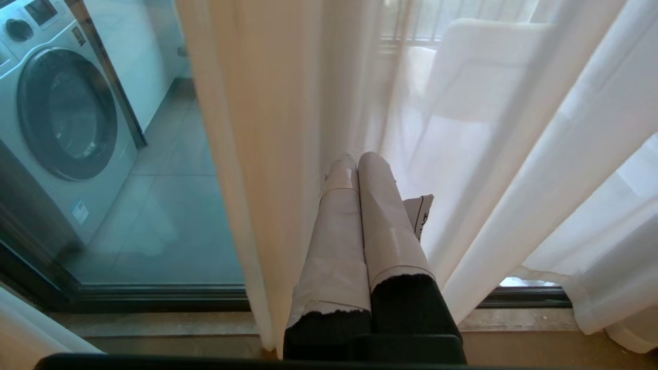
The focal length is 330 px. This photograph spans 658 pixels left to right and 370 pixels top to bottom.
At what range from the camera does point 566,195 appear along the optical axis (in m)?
0.559

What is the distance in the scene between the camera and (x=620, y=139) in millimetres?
474

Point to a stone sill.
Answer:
(153, 329)

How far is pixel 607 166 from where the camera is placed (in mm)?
506

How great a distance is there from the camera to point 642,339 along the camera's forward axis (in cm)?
102.1

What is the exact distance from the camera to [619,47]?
0.417 metres
